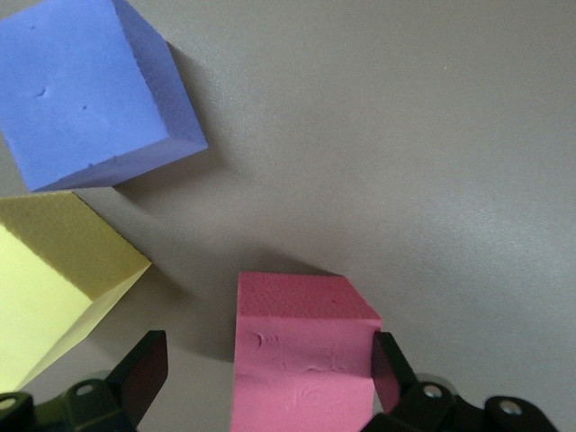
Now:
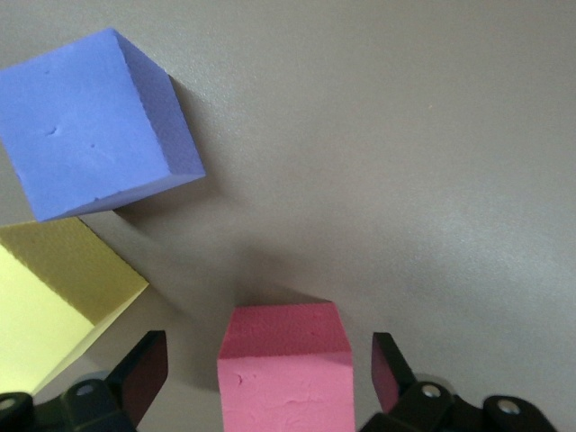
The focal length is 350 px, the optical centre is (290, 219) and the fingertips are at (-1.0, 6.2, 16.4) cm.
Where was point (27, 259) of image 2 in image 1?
[20, 232]
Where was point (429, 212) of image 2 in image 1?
[444, 183]
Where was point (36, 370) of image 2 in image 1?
[35, 348]
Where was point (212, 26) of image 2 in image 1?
out of view
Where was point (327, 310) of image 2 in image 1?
[341, 282]
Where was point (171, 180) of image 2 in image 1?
[170, 146]
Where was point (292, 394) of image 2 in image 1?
[313, 361]
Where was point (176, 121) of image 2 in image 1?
[175, 87]
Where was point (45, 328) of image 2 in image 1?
[42, 304]
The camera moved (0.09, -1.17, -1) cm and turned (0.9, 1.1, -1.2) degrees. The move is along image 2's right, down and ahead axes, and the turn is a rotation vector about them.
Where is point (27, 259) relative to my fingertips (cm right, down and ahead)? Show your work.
Same point in image 1: (20, 232)
Lens distortion: small
Corrected for the turn = (20, 232) rotated by (-0.9, -1.1, 1.2) degrees = (9, 232)
Shift in y = 232 - 259 = -27 px
Pixels from centre = 232 - 219 = 13 px
Depth = (focal length × move down - pixels from centre × move ahead) / shift = (350 × (-1.17) - 13 × (-1)) / (-27) = (-409.5 - (-13)) / (-27) = -396.5 / (-27) = 14.7 cm
Right of the camera ≈ -11.2 cm
Down from the camera ≈ 1.7 cm
From the fingertips = (right, down, depth) - fingertips = (-11.2, 1.7, 14.7) - (-1.0, 6.2, 16.4) = (-10.2, -4.5, -1.7) cm
Would the fingertips close on that exact spot? no
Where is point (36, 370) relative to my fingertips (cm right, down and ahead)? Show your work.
Same point in image 1: (35, 348)
Lens distortion: small
Corrected for the turn = (35, 348) rotated by (-0.9, -1.1, 1.2) degrees = (20, 351)
Shift in y = 351 - 370 = -19 px
Pixels from centre = 351 - 219 = 132 px
Depth = (focal length × move down - pixels from centre × move ahead) / shift = (350 × (-1.17) - 132 × (-1)) / (-19) = (-409.5 - (-132)) / (-19) = -277.5 / (-19) = 14.6 cm
Right of the camera = (x - centre x) × depth / focal length = (36 - 290) × 14.6 / 350 = -10.6 cm
Down from the camera = (y - centre y) × depth / focal length = (370 - 219) × 14.6 / 350 = 6.3 cm
From the fingertips = (right, down, depth) - fingertips = (-10.6, 6.3, 14.6) - (-1.0, 6.2, 16.4) = (-9.6, 0.1, -1.8) cm
Would the fingertips close on that exact spot? no
